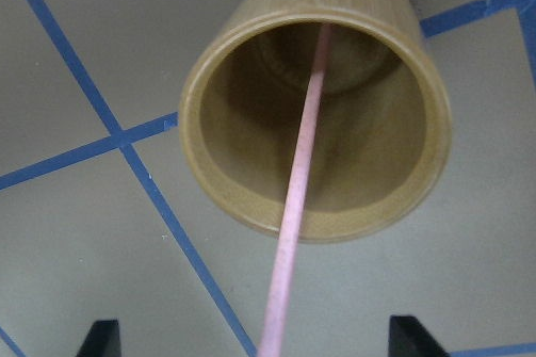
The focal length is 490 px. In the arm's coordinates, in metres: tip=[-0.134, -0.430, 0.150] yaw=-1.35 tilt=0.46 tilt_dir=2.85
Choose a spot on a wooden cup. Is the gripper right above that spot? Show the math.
Wooden cup: at (382, 143)
Spot straight below the gripper: (295, 134)
Offset right in the picture ≈ 0.039 m
Offset up in the picture ≈ 0.040 m
Picture right, in the arm's axes = (cos(yaw), sin(yaw)) = (cos(-1.35), sin(-1.35)) = (0.219, -0.976)
Picture up, in the arm's axes = (-sin(yaw), cos(yaw)) = (0.976, 0.219)
Move = offset right · picture right + offset up · picture up = 0.039 · (0.219, -0.976) + 0.040 · (0.976, 0.219) = (0.048, -0.029) m
Goal = tip + move = (-0.134, -0.430) + (0.048, -0.029) = (-0.086, -0.459) m
Length of the move = √(0.048² + (-0.029)²) = 0.056 m
Lined up (within 0.02 m)? 0.056 ≥ 0.02, so no
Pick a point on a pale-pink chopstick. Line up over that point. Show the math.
Pale-pink chopstick: at (282, 272)
Spot straight below the gripper: (295, 134)
Offset right in the picture ≈ 0.009 m, after correcting for the viewing angle (in raw pixels, the point is left of the landing spot)
Offset up in the picture ≈ 0.021 m, after correcting for the viewing angle (in raw pixels, the point is below the landing spot)
Picture right, in the arm's axes = (cos(yaw), sin(yaw)) = (cos(-1.35), sin(-1.35)) = (0.219, -0.976)
Picture up, in the arm's axes = (-sin(yaw), cos(yaw)) = (0.976, 0.219)
Move = offset right · picture right + offset up · picture up = 0.009 · (0.219, -0.976) + 0.021 · (0.976, 0.219) = (0.022, -0.004) m
Goal = tip + move = (-0.134, -0.430) + (0.022, -0.004) = (-0.112, -0.434) m
Length of the move = √(0.022² + (-0.004)²) = 0.022 m
Lined up before moving (within 0.02 m)? 0.022 ≥ 0.02, so no
